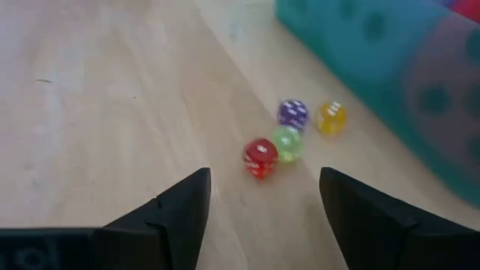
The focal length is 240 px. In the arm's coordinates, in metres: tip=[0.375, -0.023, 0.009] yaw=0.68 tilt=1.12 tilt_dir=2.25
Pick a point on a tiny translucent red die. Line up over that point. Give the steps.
Tiny translucent red die: at (260, 154)
Where the gripper would land: (264, 194)
Gap right in the picture ≈ -0.001 m
Gap up in the picture ≈ 0.014 m
Picture right, in the arm's axes = (cos(yaw), sin(yaw)) = (cos(0.68), sin(0.68)) = (0.778, 0.629)
Picture up, in the arm's axes = (-sin(yaw), cos(yaw)) = (-0.629, 0.778)
Move = gap right × picture right + gap up × picture up = -0.001 × (0.778, 0.629) + 0.014 × (-0.629, 0.778) = (-0.010, 0.010) m
New position = tip + move = (0.375, -0.023) + (-0.010, 0.010) = (0.365, -0.013) m
Length of the move = √((-0.010)² + 0.010²) = 0.014 m
Already lined up (within 0.02 m)? 0.014 < 0.02, so yes
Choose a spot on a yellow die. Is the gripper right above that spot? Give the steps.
Yellow die: at (331, 112)
Where the gripper would land: (264, 194)
Gap right in the picture ≈ 0.041 m
Gap up in the picture ≈ 0.046 m
Picture right, in the arm's axes = (cos(yaw), sin(yaw)) = (cos(0.68), sin(0.68)) = (0.778, 0.629)
Picture up, in the arm's axes = (-sin(yaw), cos(yaw)) = (-0.629, 0.778)
Move = gap right × picture right + gap up × picture up = 0.041 × (0.778, 0.629) + 0.046 × (-0.629, 0.778) = (0.003, 0.062) m
New position = tip + move = (0.375, -0.023) + (0.003, 0.062) = (0.378, 0.039) m
Length of the move = √(0.003² + 0.062²) = 0.062 m
Lined up (within 0.02 m)? 0.062 ≥ 0.02, so no
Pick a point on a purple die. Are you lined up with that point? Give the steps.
Purple die: at (292, 116)
Where the gripper would land: (264, 194)
Gap right in the picture ≈ 0.018 m
Gap up in the picture ≈ 0.042 m
Picture right, in the arm's axes = (cos(yaw), sin(yaw)) = (cos(0.68), sin(0.68)) = (0.778, 0.629)
Picture up, in the arm's axes = (-sin(yaw), cos(yaw)) = (-0.629, 0.778)
Move = gap right × picture right + gap up × picture up = 0.018 × (0.778, 0.629) + 0.042 × (-0.629, 0.778) = (-0.012, 0.044) m
New position = tip + move = (0.375, -0.023) + (-0.012, 0.044) = (0.363, 0.021) m
Length of the move = √((-0.012)² + 0.044²) = 0.046 m
Lined up (within 0.02 m)? 0.046 ≥ 0.02, so no
